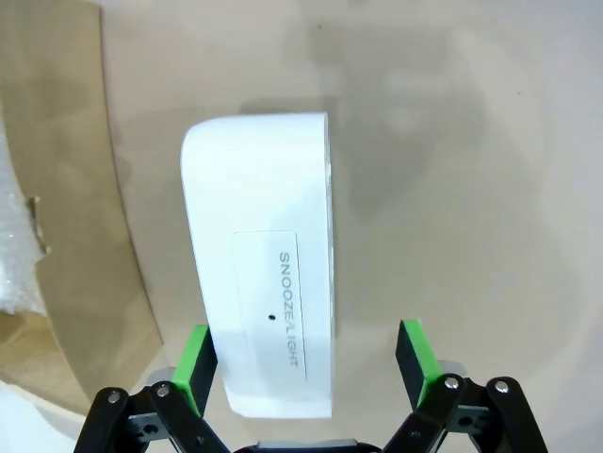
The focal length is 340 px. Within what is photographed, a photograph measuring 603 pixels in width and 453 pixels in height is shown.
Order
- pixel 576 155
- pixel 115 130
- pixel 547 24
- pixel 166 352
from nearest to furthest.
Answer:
1. pixel 547 24
2. pixel 576 155
3. pixel 115 130
4. pixel 166 352

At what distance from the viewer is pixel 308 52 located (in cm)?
15.2

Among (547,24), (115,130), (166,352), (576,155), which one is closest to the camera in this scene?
(547,24)

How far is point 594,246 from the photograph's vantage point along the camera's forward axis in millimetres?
160

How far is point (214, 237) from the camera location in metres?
0.110

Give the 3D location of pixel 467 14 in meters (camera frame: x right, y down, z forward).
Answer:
(0.082, -0.108, 0.132)

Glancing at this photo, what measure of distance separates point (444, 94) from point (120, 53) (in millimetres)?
180

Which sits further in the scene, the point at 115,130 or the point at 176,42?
the point at 115,130

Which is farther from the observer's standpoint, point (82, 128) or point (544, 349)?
point (544, 349)

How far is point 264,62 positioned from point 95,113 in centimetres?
10.1

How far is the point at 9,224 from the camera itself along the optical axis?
0.584 ft

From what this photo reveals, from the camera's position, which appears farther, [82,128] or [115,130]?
[115,130]

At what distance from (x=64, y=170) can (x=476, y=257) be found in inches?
8.82

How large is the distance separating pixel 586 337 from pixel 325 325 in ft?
0.712

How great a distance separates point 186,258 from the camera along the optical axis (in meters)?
0.202

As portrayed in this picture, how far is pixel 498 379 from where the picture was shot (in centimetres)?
9.0

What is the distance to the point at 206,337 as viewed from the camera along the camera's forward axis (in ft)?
0.431

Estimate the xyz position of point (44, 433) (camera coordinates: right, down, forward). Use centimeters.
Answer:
(-42.8, 33.2, 37.9)

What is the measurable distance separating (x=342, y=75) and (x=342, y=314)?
13.3cm

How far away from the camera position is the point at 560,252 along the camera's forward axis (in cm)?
16.6

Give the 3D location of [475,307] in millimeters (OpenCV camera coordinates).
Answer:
(104, 45, 187)

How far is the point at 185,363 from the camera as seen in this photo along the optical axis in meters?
0.112

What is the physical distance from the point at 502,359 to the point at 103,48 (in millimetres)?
327
